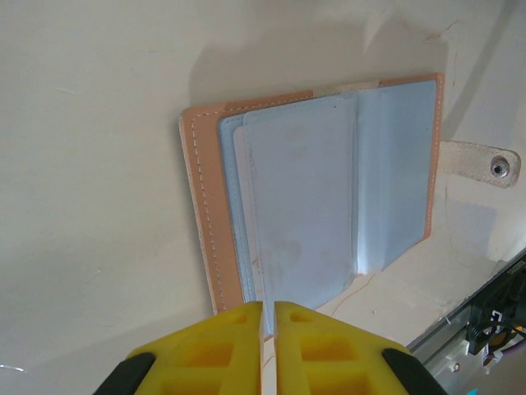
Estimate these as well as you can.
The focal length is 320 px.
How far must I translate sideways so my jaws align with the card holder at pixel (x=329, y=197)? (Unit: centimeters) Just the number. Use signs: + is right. 3
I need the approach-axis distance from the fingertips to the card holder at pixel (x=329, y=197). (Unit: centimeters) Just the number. 6
